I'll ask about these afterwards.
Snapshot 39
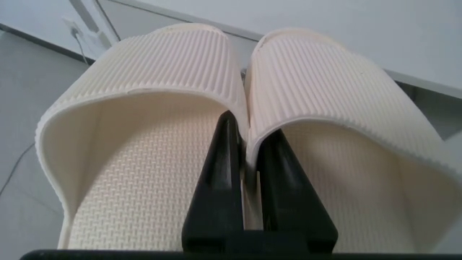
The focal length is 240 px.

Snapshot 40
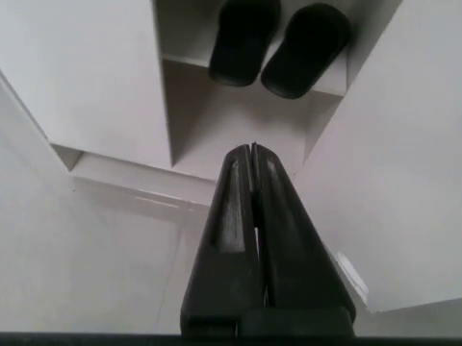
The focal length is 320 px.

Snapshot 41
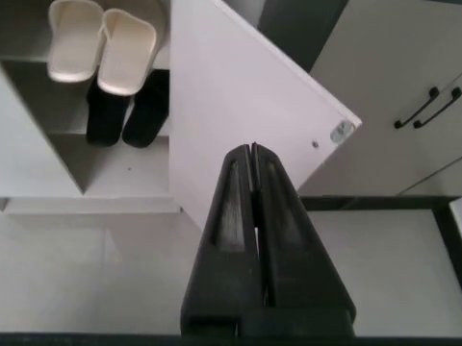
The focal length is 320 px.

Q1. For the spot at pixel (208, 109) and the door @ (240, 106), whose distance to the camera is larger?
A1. The spot at pixel (208, 109)

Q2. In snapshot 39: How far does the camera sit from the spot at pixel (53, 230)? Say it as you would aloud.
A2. One hundred two centimetres

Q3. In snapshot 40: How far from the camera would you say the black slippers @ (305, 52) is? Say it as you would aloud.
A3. Forty-nine centimetres

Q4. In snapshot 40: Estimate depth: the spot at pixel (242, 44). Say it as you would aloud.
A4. Fifty-three centimetres

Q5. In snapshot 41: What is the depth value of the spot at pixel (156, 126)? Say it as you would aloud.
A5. Seventy-seven centimetres

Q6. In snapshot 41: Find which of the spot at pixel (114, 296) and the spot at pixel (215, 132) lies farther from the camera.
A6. The spot at pixel (114, 296)

